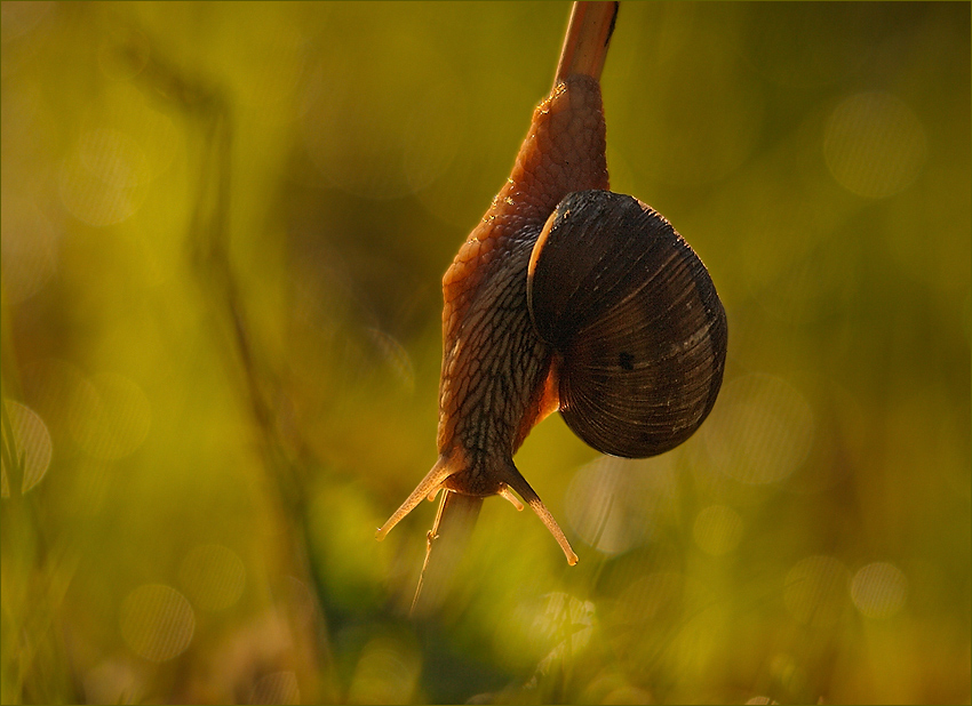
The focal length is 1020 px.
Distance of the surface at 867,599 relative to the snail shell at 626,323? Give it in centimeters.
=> about 8 centimeters
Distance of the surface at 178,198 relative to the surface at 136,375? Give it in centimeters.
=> about 4 centimeters
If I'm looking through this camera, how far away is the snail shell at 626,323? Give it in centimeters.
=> about 13 centimeters
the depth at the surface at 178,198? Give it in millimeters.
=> about 191 millimeters
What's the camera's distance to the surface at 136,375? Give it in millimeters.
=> about 177 millimeters
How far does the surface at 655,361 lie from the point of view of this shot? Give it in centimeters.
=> about 13 centimeters
